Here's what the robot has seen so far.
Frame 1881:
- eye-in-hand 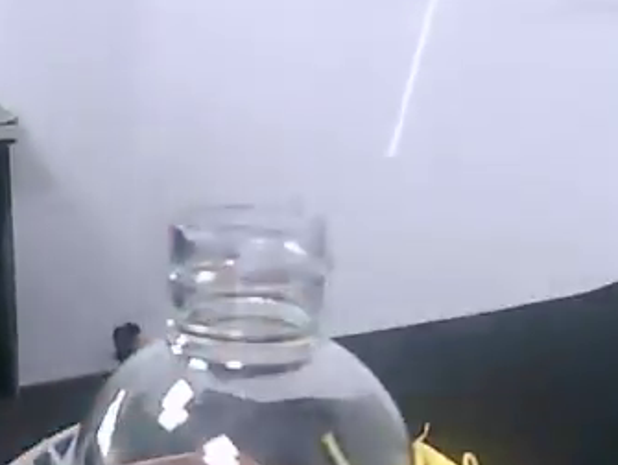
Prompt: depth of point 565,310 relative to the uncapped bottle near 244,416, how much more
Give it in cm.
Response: Approximately 58.5 centimeters

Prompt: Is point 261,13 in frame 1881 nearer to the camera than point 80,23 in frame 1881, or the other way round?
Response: Point 261,13 in frame 1881

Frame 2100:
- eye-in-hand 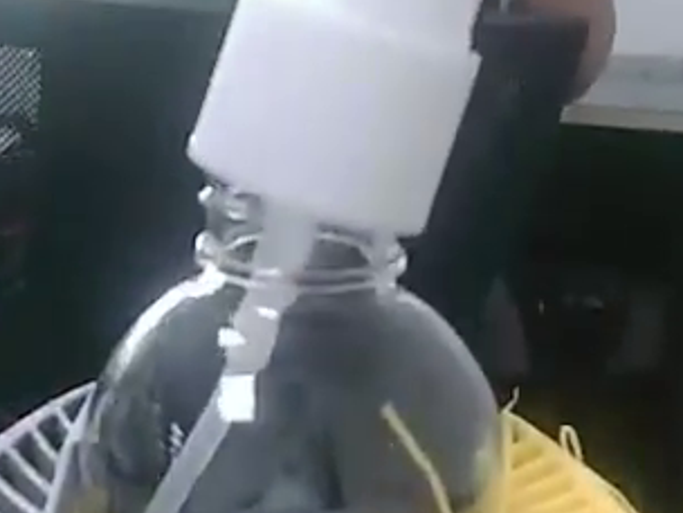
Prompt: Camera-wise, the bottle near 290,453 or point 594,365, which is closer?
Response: The bottle near 290,453

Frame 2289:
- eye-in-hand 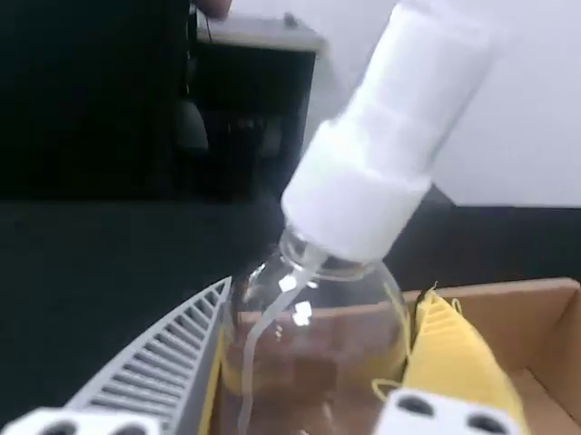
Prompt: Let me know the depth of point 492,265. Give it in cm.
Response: Approximately 33.2 centimeters

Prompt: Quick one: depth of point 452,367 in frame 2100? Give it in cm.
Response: Approximately 11.1 centimeters

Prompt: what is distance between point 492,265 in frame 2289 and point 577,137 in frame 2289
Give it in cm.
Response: Approximately 55.2 centimeters

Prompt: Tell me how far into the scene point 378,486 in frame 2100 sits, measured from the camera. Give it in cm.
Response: Approximately 10.2 centimeters

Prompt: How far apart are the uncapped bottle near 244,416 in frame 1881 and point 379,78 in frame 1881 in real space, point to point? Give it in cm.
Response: Approximately 92.6 centimeters

